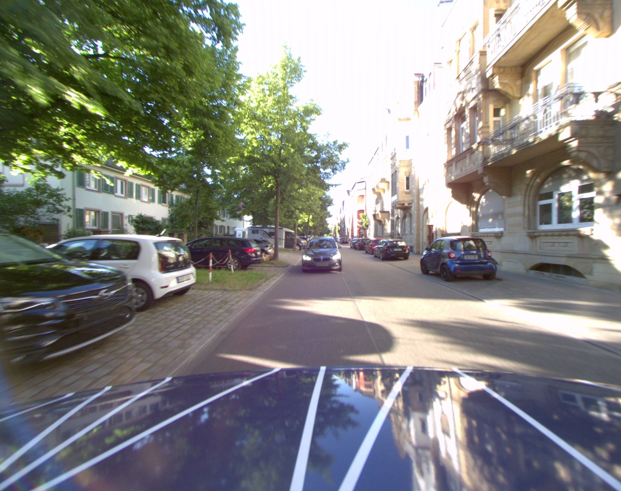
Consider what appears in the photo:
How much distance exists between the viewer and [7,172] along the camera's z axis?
705cm

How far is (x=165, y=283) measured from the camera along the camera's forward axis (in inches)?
213

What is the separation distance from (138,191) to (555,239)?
90.5ft

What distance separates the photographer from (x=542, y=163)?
8262 mm

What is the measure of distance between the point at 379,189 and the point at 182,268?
29042 mm

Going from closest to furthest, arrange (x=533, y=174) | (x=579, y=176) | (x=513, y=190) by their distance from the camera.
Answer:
(x=579, y=176)
(x=533, y=174)
(x=513, y=190)

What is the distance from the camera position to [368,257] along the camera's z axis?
71.5 ft

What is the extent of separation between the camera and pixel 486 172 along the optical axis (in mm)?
9679

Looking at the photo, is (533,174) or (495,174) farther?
(495,174)

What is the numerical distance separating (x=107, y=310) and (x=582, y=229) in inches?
452

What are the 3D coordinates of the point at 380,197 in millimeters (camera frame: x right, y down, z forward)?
(9499, -6401, 33772)

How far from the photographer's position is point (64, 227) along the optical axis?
55.3 ft

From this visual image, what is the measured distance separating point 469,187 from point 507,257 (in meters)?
4.30

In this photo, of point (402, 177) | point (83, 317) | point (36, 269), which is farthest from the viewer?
point (402, 177)

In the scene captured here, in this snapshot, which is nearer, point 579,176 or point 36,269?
point 36,269

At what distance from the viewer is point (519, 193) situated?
9358 mm

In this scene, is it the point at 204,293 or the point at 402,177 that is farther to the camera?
the point at 402,177

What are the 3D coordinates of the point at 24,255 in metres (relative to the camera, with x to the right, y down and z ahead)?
(-4.11, 0.13, 3.95)

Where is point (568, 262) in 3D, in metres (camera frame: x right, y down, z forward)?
(7.84, 0.52, 7.39)

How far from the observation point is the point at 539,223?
8.78 m

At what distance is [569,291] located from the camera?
7.09 meters

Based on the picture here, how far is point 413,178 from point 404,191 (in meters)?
1.26

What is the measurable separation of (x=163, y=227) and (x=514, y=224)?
22.4 m
